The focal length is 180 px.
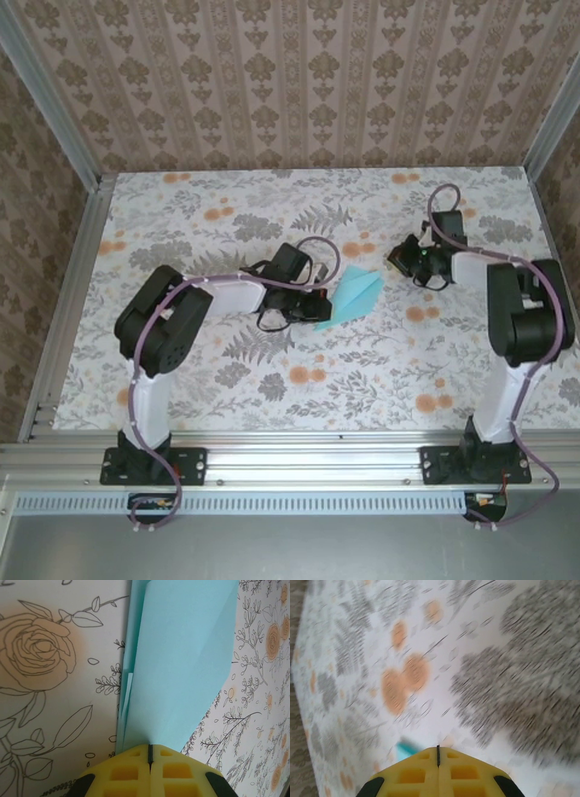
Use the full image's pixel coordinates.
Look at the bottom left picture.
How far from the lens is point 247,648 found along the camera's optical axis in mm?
154

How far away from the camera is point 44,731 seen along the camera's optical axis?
6.4 cm

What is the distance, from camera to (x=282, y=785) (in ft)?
0.933

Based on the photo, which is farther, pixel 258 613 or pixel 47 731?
pixel 258 613

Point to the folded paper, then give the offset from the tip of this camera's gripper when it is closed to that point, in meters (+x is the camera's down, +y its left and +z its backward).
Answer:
(181, 661), offset (-0.050, -0.018, -0.008)

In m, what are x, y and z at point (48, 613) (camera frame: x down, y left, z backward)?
(-0.026, 0.034, -0.061)

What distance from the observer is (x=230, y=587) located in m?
0.128

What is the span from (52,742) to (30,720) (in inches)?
0.45

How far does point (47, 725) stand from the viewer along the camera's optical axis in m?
0.065

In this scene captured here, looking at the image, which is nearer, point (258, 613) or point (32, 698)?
point (32, 698)

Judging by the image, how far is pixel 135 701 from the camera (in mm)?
86

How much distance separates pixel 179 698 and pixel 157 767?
4.7 cm

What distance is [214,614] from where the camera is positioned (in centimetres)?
12.1

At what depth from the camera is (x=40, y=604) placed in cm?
5.9

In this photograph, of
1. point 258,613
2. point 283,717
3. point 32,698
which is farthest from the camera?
point 283,717

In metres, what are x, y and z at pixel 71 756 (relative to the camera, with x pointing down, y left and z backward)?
(0.028, 0.031, -0.072)

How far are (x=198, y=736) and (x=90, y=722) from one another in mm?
81

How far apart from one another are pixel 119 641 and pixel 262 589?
159 mm
